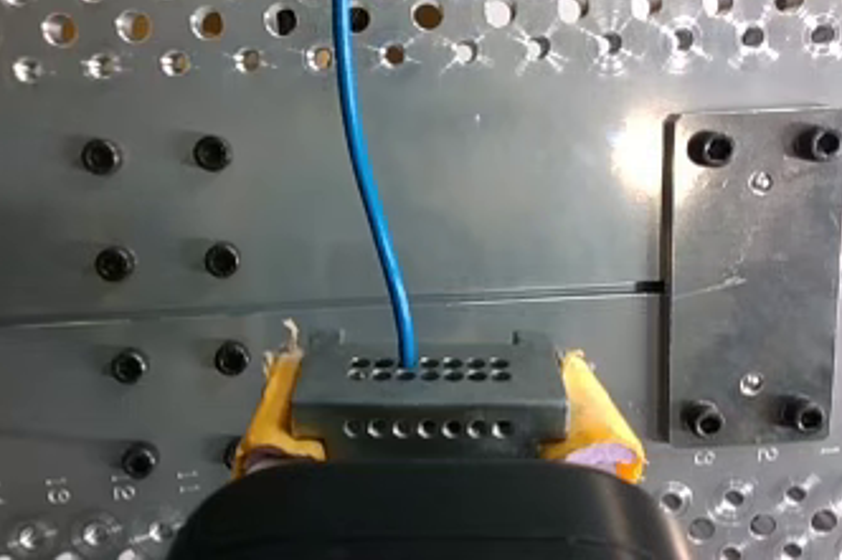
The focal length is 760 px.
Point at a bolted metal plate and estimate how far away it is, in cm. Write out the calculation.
Location: (754, 272)
Endpoints: (755, 110), (755, 442)
Apparent size = 442 - 110 = 332 px
True size ≈ 9.9 cm
Depth = focal length × true size / apparent size = 760 × 9.9 / 332 = 22.7 cm
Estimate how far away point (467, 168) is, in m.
0.219
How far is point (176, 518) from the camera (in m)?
0.238
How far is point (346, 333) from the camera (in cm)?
22.8
